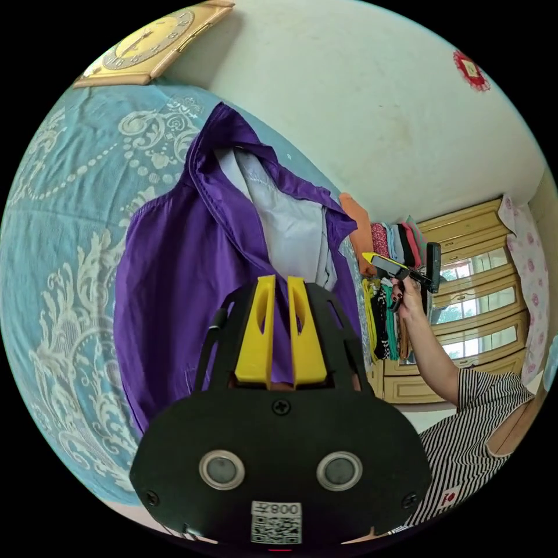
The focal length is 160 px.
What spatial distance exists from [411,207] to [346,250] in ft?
2.89

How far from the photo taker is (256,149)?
242 mm

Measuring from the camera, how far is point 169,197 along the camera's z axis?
0.498 ft

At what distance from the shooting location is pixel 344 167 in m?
0.60

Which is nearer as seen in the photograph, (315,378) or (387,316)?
(315,378)

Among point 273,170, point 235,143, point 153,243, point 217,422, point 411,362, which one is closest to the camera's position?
point 217,422

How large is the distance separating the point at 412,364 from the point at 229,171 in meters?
1.77

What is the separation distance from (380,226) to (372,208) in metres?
0.13

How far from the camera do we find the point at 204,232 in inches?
7.85

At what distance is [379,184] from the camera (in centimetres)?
70.0

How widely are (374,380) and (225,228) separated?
5.959 ft

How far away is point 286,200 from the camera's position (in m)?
0.35

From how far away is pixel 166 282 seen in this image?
5.98 inches

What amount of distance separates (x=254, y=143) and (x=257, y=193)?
0.316ft

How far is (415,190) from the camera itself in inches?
27.93

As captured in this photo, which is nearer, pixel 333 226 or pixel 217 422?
pixel 217 422

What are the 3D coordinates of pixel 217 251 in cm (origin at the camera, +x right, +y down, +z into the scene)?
(-8.6, -4.4, 20.9)

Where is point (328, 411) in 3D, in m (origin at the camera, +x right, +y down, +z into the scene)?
(0.016, 0.044, 0.045)

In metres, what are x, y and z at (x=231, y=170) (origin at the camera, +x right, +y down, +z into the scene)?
(-0.088, -0.202, 0.242)

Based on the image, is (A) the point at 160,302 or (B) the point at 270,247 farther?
(B) the point at 270,247

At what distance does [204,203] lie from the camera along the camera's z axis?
0.667 feet

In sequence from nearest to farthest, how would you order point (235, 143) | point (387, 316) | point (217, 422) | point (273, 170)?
point (217, 422) < point (235, 143) < point (273, 170) < point (387, 316)

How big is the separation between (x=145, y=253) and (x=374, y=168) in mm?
911
